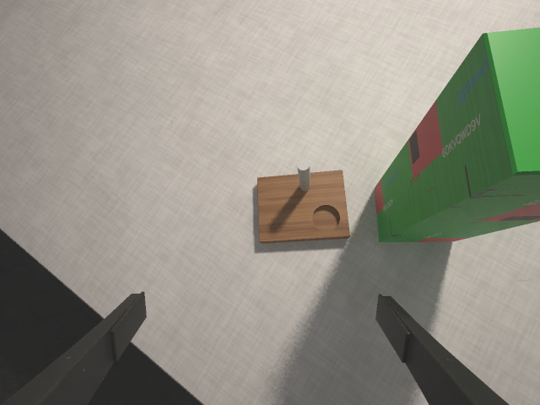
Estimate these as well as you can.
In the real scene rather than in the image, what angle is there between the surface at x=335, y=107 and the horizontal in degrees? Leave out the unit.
0

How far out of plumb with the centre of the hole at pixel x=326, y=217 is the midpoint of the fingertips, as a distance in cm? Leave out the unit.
7

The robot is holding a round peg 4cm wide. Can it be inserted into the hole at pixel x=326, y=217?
No

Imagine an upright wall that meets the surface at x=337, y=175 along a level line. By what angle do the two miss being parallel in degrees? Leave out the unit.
90

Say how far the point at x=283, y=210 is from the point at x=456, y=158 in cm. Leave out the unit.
15

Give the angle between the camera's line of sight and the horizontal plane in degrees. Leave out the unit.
73

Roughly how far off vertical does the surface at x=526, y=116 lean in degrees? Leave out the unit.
90

